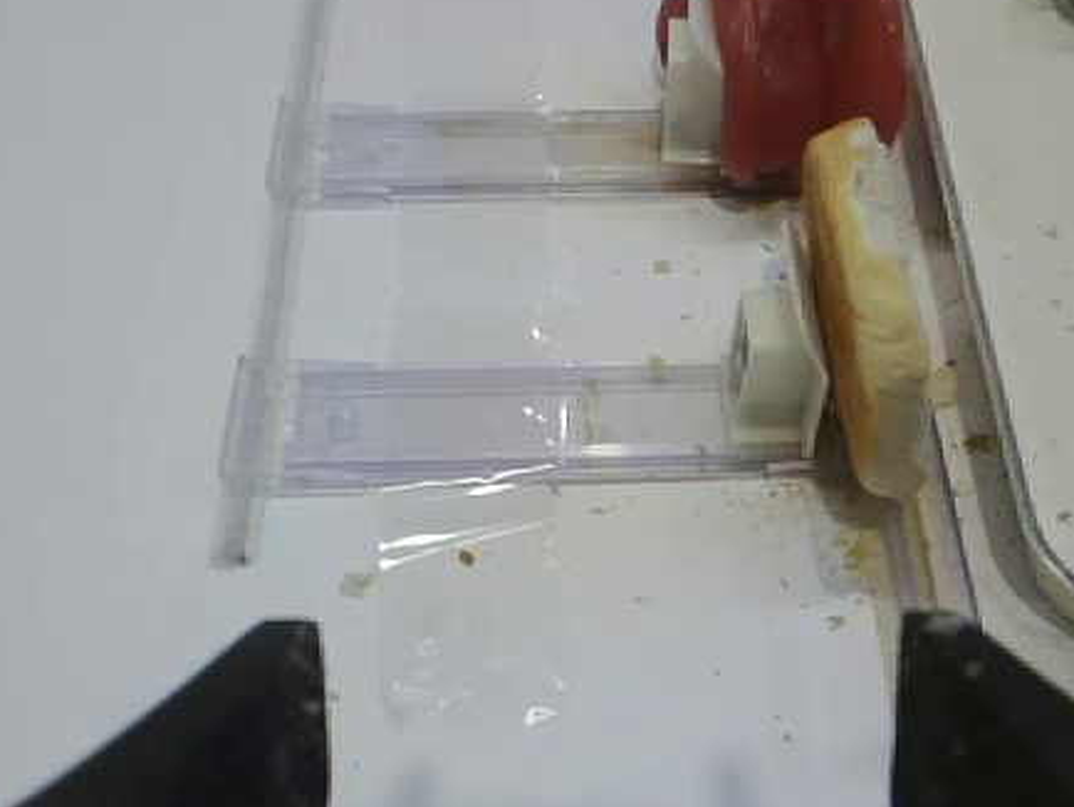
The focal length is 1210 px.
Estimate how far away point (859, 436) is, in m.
0.271
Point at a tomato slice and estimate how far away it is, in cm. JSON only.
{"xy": [857, 13], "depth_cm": 34.0}
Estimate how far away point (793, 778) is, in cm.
27.7
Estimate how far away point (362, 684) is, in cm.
28.8
